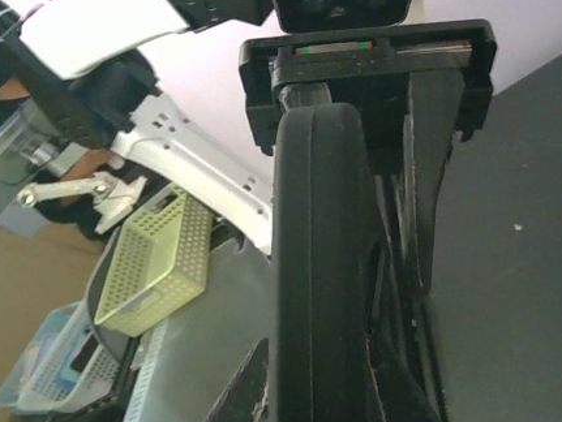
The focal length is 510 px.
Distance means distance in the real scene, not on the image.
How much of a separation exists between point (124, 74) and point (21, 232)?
319.2cm

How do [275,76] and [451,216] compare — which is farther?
[451,216]

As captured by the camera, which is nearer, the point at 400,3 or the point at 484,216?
the point at 400,3

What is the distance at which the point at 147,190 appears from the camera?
153.1 centimetres

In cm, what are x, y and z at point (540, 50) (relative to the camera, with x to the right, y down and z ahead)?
(37.7, -23.4, 70.9)

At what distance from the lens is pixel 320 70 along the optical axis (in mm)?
192

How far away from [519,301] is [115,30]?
1.374 ft

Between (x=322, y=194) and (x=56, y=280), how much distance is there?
3.27 meters

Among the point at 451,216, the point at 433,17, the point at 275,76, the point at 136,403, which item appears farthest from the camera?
the point at 136,403

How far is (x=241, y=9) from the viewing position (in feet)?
0.89

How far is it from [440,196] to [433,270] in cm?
11.5

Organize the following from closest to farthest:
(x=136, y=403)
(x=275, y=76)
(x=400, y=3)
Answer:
(x=400, y=3) < (x=275, y=76) < (x=136, y=403)

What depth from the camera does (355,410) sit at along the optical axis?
0.07m

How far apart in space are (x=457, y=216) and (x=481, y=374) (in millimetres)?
204

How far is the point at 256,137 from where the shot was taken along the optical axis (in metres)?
0.23

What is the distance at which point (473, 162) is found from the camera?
0.64 meters

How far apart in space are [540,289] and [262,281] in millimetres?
432

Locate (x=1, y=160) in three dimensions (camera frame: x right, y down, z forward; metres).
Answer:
(-0.489, -0.089, 0.909)

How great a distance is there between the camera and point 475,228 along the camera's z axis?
0.57m

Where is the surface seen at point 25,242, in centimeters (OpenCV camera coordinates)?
(-155.7, 19.2, 318.5)

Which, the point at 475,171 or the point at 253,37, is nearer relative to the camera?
the point at 475,171

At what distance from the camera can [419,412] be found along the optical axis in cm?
6.4

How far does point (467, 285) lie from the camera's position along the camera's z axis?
0.53m
